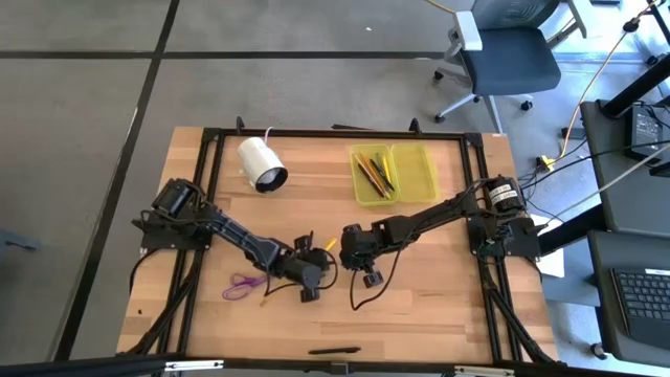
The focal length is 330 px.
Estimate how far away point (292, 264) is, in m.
0.81
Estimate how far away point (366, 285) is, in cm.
90.2
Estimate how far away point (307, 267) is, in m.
0.80
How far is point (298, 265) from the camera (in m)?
0.80
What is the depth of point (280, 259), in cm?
84.7
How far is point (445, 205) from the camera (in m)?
0.72
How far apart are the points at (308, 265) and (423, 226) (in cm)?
28.7
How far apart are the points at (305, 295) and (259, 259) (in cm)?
20.9
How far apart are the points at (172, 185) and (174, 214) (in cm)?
5.9
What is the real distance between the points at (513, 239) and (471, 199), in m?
0.35
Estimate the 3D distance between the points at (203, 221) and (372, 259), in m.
0.45
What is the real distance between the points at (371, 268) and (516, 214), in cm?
40.0
